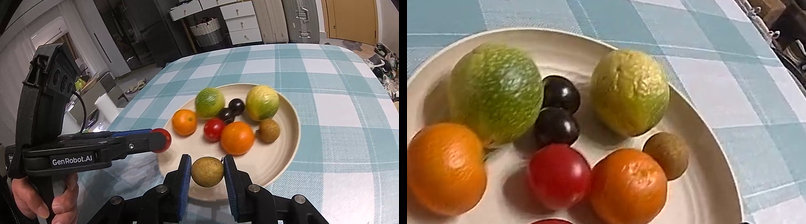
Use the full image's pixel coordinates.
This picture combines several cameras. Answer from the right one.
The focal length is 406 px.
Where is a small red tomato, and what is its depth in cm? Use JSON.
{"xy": [559, 176], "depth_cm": 20.3}
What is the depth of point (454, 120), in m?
0.210
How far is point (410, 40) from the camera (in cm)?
26.2
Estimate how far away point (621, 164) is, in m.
0.212
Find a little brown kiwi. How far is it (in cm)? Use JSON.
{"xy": [666, 155], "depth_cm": 24.0}
